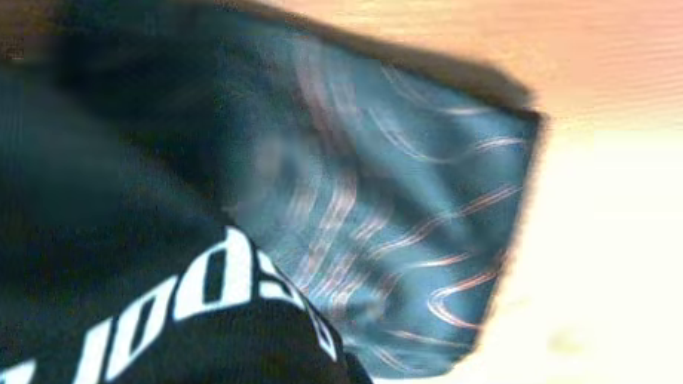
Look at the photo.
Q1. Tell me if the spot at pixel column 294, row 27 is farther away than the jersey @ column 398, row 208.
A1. Nope.

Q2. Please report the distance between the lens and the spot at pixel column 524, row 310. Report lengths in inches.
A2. 11.2 in.

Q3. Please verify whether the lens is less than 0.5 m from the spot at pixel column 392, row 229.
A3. Yep.

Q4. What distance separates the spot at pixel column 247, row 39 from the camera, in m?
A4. 0.172 m.

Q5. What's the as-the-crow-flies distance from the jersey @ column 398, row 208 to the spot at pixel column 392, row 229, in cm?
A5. 1.1 cm.

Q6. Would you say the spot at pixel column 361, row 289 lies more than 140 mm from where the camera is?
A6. Yep.

